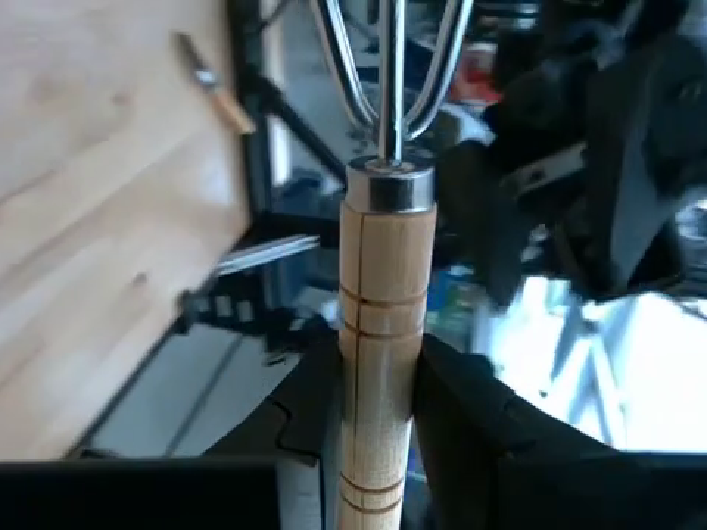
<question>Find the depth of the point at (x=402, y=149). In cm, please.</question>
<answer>8.5 centimeters</answer>
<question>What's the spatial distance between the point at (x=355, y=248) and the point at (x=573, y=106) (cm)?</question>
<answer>14.7 centimeters</answer>
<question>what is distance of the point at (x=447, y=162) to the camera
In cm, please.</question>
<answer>18.6 centimeters</answer>
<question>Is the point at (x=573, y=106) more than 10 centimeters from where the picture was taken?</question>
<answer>yes</answer>
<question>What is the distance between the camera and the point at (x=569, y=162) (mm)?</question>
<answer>199 millimeters</answer>
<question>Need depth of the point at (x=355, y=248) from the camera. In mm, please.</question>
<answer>85 millimeters</answer>
